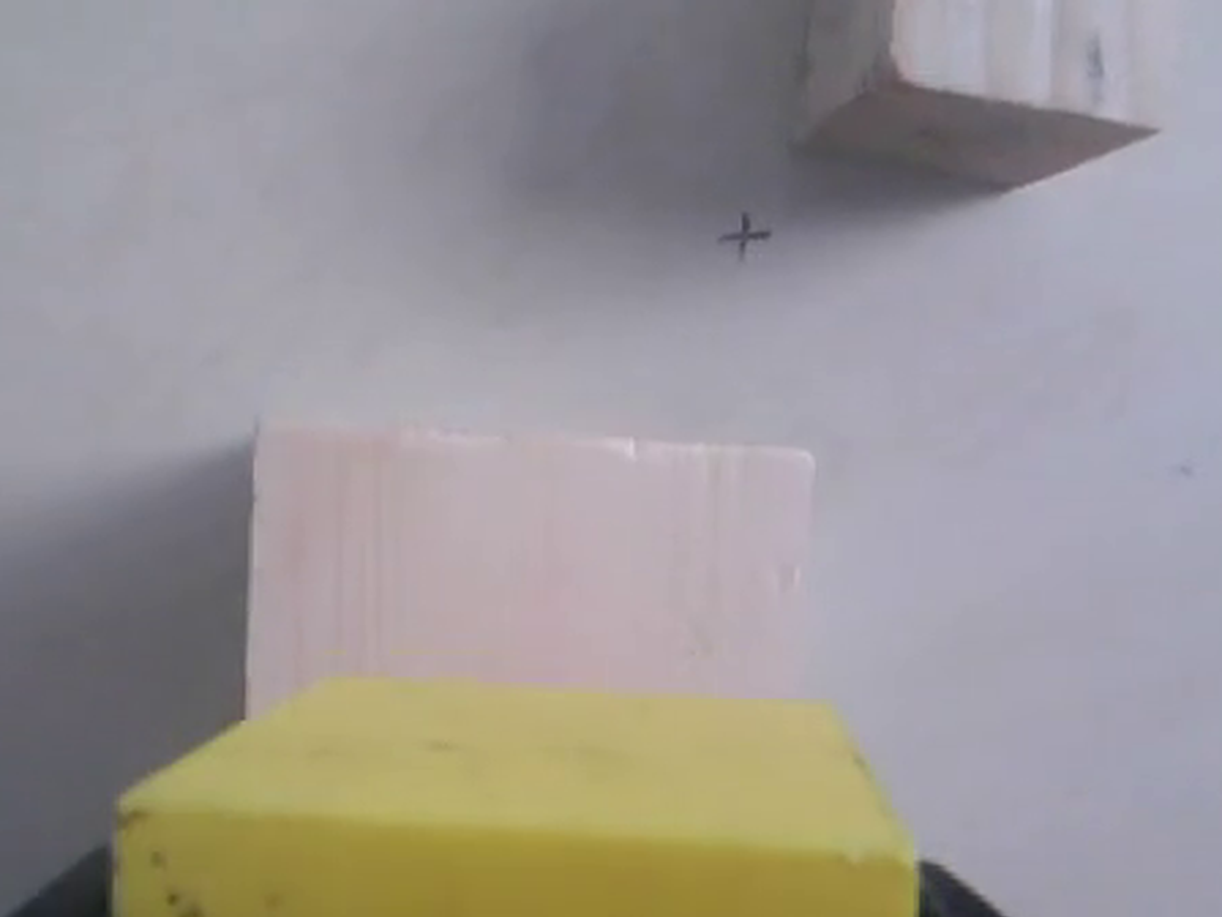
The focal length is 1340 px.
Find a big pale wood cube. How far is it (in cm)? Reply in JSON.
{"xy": [549, 560], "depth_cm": 18.9}
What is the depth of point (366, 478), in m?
0.18
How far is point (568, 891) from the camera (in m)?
0.09
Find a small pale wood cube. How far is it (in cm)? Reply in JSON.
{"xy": [1002, 94], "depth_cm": 22.0}
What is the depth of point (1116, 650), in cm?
28.4
